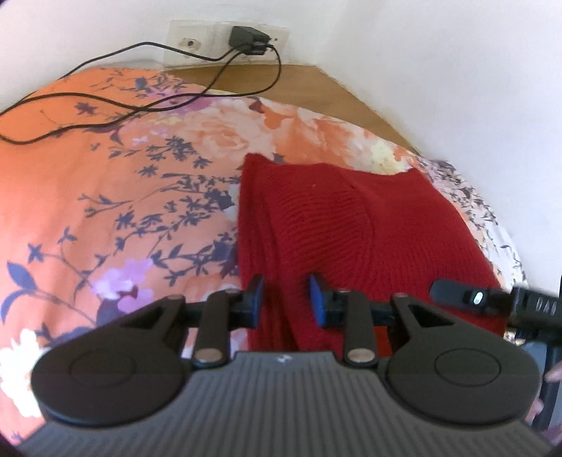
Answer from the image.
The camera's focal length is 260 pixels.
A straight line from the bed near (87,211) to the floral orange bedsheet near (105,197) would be 2.3 centimetres long.
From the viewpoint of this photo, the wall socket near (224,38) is 39.4 centimetres away.
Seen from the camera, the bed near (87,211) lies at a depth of 18.5 centimetres.
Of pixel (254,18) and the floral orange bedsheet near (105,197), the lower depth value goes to the floral orange bedsheet near (105,197).
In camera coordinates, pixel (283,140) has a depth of 34.2 centimetres.
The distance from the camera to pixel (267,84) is 46.0 centimetres.
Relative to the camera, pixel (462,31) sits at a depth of 34.8 centimetres.
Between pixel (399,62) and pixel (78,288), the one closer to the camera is pixel (78,288).
